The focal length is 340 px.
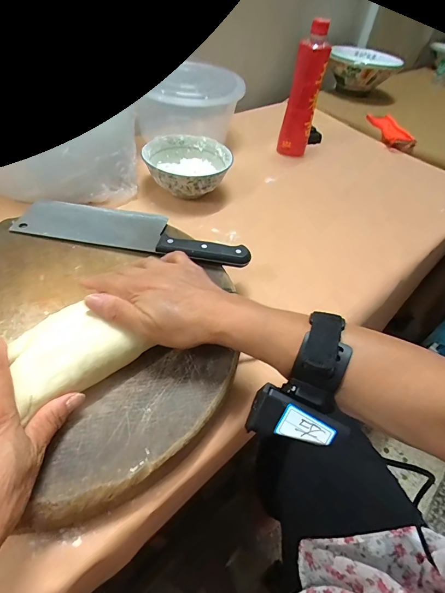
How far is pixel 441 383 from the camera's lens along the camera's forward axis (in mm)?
229

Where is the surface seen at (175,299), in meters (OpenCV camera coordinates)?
(-0.040, 0.003, 0.283)

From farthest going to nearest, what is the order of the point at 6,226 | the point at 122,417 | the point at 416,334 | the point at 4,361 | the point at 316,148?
the point at 416,334 > the point at 316,148 > the point at 6,226 > the point at 122,417 > the point at 4,361

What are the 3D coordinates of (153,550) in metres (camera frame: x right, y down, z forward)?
(-0.165, 0.606, 0.806)

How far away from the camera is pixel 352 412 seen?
269 millimetres

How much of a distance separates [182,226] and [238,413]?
319 mm

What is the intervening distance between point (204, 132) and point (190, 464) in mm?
734

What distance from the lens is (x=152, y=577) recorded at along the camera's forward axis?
0.77 m

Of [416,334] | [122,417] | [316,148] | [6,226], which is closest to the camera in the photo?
[122,417]

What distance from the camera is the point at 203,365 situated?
316mm

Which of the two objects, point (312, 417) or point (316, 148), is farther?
point (316, 148)

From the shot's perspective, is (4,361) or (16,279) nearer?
(4,361)

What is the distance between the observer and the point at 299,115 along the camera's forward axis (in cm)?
69.2

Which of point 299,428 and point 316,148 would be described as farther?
point 316,148

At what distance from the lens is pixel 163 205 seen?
559 millimetres

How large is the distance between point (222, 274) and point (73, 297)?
16.4 cm

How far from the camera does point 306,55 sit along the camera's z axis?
2.023 ft

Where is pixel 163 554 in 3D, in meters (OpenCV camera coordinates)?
(-0.140, 0.614, 0.804)

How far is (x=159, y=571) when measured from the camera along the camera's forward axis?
2.570ft

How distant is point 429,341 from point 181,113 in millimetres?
859

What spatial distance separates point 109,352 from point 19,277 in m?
0.17

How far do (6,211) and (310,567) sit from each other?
0.56 meters

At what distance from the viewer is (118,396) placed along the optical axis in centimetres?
28.6
